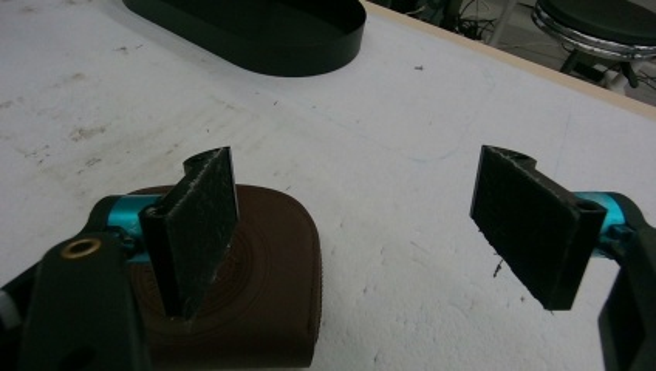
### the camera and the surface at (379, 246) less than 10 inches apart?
Yes.

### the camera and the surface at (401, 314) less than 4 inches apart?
No.

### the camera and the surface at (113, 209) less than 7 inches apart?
Yes.

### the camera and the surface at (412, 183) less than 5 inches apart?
No.

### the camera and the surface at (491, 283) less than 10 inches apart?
Yes.

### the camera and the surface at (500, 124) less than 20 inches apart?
Yes.

